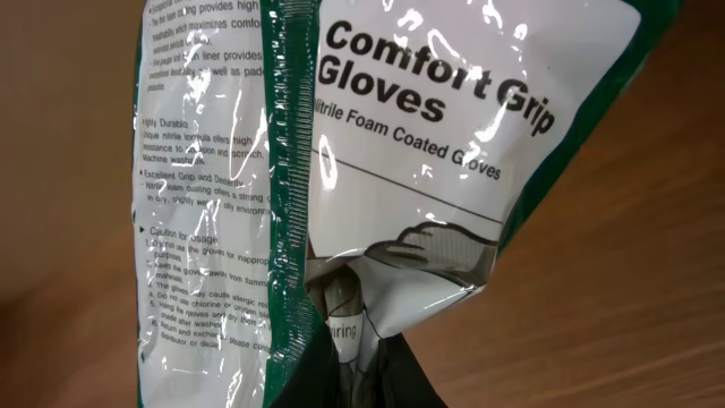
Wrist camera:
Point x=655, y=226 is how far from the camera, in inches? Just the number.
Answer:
13
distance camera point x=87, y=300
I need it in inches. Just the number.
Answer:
27
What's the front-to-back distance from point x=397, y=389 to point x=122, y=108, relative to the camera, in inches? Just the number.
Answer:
19
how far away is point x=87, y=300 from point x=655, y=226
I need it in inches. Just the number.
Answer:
34
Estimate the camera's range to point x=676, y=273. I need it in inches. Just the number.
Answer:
12
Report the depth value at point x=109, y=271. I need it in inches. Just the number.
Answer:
27
